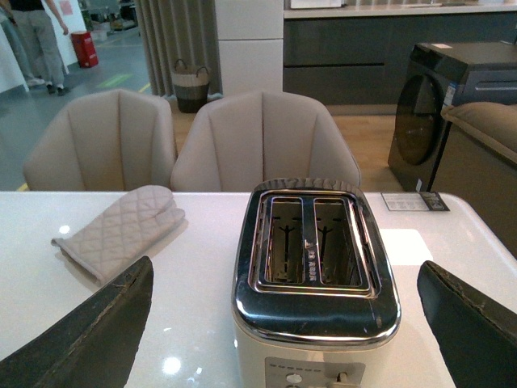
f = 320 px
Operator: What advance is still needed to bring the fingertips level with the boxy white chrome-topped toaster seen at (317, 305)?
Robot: The boxy white chrome-topped toaster seen at (317, 305) lies ahead of the gripper tips, along the gripper axis, by 11.8 centimeters.
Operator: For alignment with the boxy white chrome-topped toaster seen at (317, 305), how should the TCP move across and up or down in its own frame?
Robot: Relative to where the gripper currently aims, the boxy white chrome-topped toaster seen at (317, 305) lies 4.2 centimeters right and 14.9 centimeters down.
